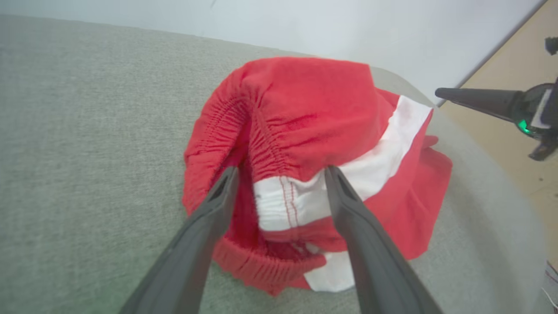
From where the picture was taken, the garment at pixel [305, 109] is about 0.11 meters away.
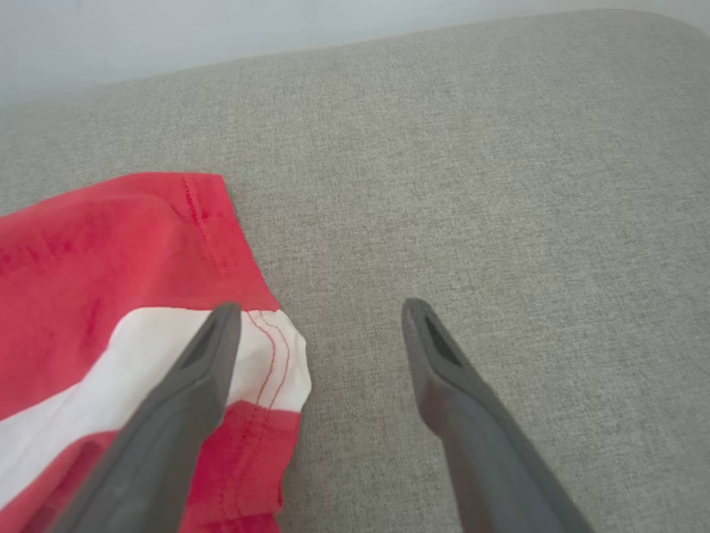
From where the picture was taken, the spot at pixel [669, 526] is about 0.13 meters away.
